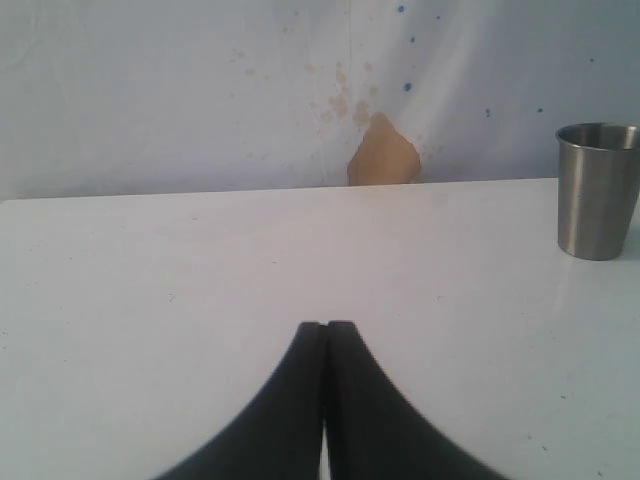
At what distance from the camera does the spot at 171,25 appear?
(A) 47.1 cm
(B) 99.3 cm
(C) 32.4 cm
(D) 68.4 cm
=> D
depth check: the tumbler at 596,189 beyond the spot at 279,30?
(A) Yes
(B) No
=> B
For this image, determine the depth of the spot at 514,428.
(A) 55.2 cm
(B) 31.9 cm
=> B
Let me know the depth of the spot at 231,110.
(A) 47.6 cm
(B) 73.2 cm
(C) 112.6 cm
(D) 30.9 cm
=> B
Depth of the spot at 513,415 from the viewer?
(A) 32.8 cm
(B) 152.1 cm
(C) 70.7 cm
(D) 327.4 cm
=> A
